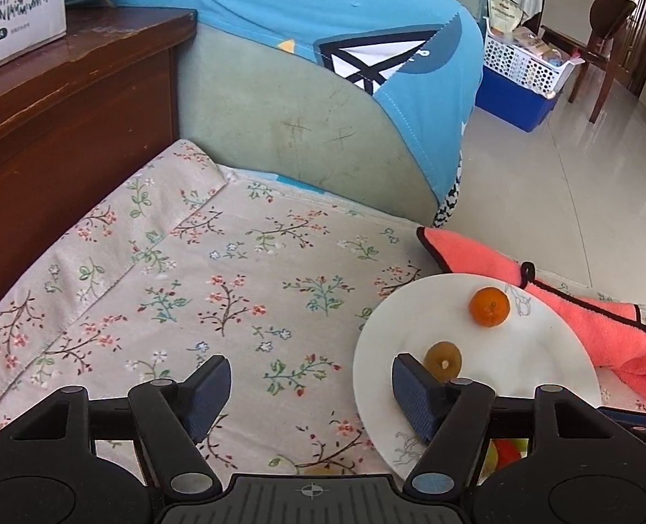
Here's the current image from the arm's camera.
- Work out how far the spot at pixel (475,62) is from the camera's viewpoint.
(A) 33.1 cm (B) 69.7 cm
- A
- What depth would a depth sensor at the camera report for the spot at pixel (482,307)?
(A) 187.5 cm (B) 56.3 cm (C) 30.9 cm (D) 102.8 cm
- C
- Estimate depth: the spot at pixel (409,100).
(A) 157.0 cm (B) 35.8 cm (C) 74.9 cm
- B
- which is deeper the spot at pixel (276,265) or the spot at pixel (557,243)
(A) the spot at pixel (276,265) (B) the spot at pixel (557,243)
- B
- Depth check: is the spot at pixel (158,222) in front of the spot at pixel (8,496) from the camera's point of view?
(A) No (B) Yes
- A
